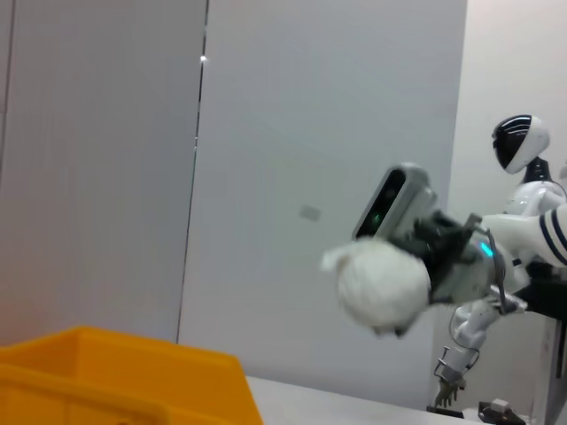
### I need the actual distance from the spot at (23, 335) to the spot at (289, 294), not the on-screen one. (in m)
0.412 m

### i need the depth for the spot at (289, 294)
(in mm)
853 mm

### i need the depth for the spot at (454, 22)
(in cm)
80.6 cm

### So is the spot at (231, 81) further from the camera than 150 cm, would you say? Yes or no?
No

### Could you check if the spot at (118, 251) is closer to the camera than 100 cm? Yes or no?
Yes

